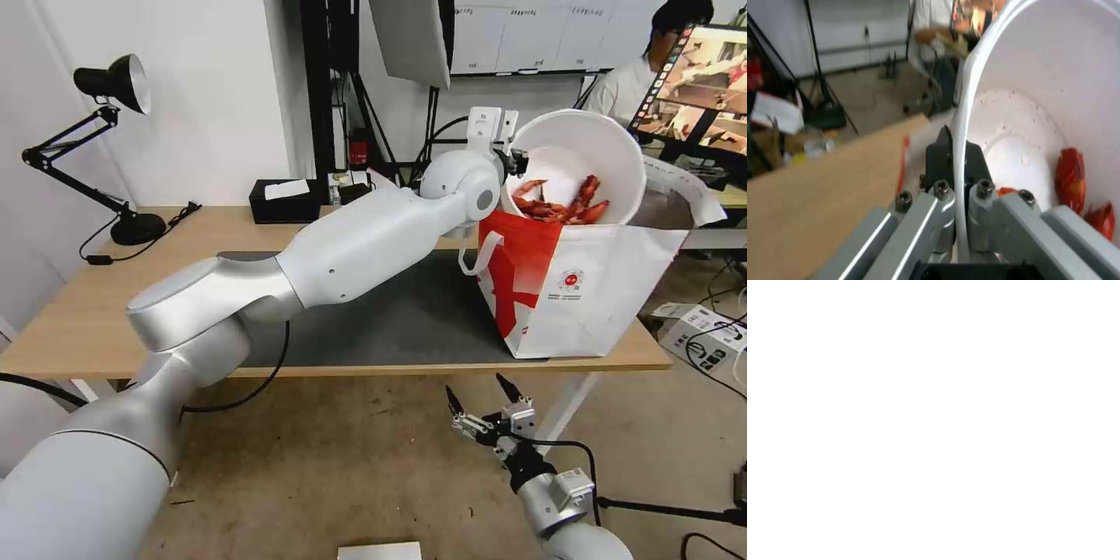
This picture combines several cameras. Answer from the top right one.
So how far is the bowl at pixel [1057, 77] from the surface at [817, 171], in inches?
22.2 in.
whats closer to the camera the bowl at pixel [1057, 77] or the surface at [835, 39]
The bowl at pixel [1057, 77].
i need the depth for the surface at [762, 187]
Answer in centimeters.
46.0 cm.
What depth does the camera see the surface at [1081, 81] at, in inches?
7.9 in.
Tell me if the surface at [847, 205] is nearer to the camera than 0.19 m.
No.
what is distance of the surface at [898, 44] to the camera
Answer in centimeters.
283.0 cm.
